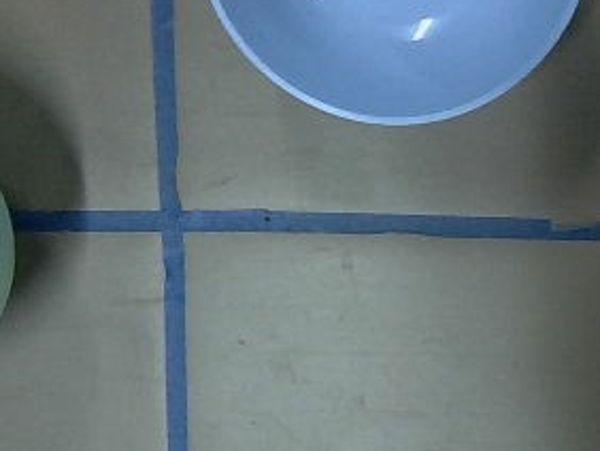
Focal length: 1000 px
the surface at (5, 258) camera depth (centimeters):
44.7
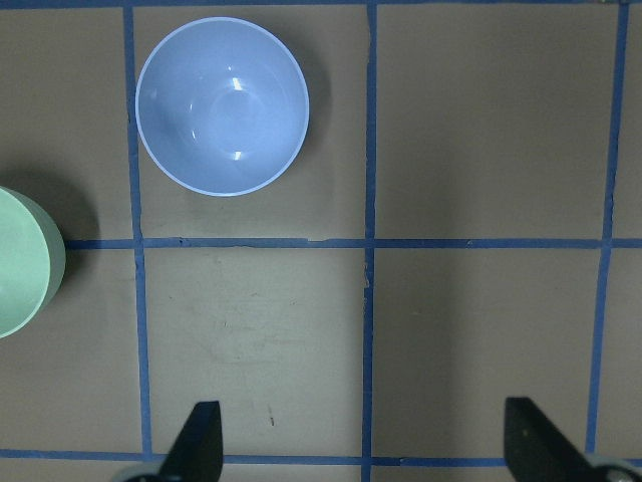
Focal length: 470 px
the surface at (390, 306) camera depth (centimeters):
49.1
